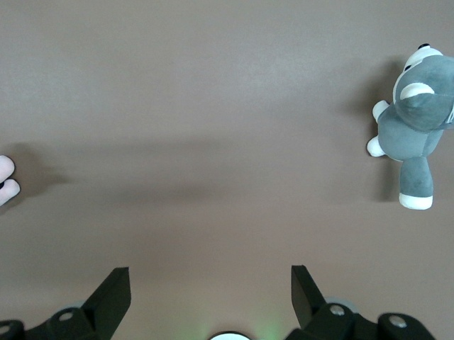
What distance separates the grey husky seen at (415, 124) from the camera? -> 43.7 cm
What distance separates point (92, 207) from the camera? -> 61.7 cm
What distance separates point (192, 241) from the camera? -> 63.0 cm
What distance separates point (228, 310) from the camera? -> 67.1 cm
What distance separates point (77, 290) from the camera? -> 67.0 cm
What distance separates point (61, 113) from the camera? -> 56.9 cm
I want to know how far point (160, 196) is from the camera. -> 60.6 cm
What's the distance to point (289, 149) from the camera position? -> 57.3 cm
